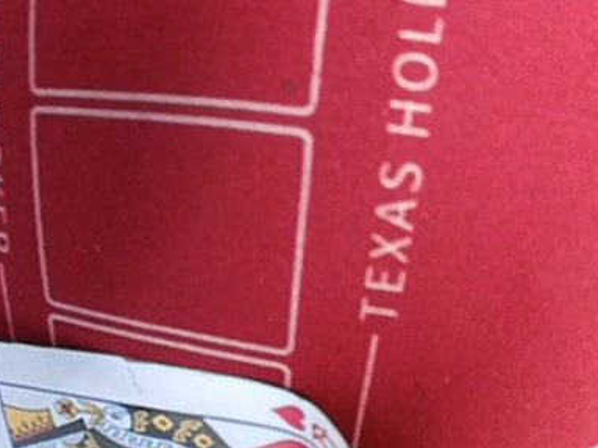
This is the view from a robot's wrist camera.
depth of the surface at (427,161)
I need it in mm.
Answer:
66
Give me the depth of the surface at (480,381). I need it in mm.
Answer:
75
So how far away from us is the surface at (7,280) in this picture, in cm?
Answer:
8.6
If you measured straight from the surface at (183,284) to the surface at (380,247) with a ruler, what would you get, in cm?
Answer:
3.1
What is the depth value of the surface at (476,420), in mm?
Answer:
78
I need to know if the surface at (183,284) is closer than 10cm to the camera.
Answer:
yep
